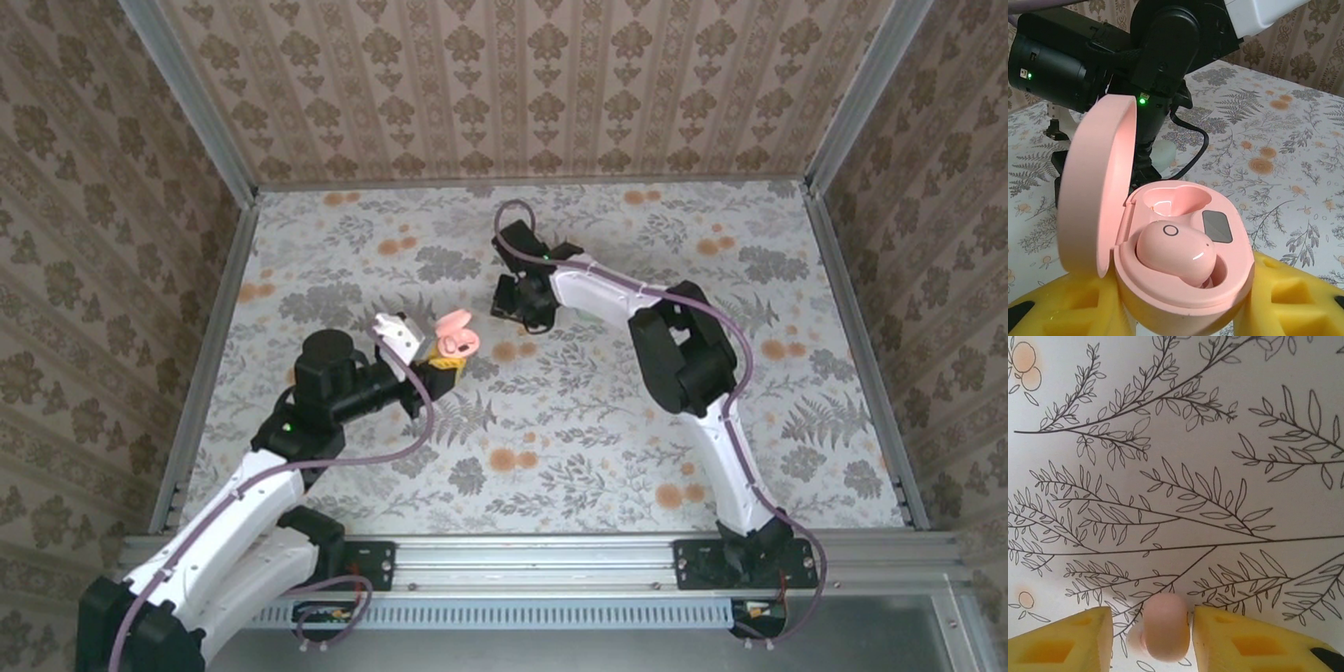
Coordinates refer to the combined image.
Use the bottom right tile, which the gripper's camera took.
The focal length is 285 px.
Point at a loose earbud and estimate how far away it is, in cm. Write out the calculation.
Position in the image: (1165, 627)
Opposite edges: (1158, 593), (1158, 660)
Span in pixels = 660 − 593 = 67 px
Real span ≈ 2.2 cm
Depth = focal length × real span ÷ span in pixels = 285 × 2.2 ÷ 67 = 9.4 cm
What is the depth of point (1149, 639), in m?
0.093
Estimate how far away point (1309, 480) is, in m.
0.074
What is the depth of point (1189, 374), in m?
0.079
